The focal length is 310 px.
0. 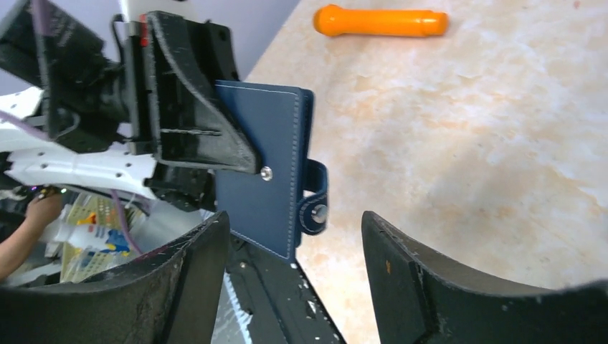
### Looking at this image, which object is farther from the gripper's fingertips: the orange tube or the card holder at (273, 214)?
the orange tube

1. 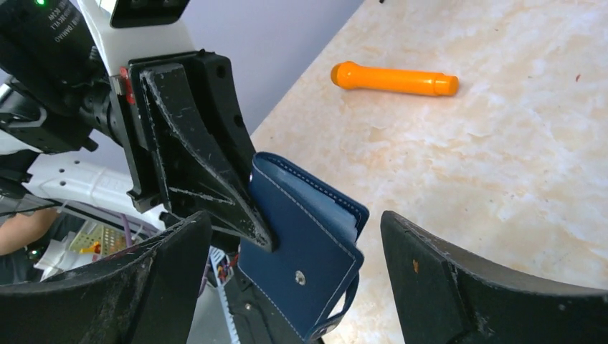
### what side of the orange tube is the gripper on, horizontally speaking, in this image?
left

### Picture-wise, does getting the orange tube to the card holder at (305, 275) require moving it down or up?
down

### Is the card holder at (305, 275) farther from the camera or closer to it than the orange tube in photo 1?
closer

